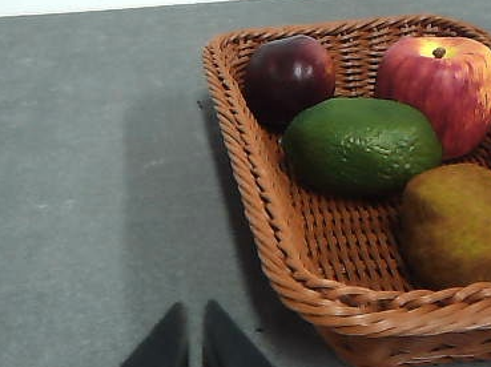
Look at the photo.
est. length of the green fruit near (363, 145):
8.5 centimeters
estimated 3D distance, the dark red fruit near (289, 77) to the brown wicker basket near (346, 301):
20.7 centimeters
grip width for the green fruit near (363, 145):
5.6 centimeters
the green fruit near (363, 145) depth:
31.5 centimeters
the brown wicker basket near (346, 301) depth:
20.8 centimeters
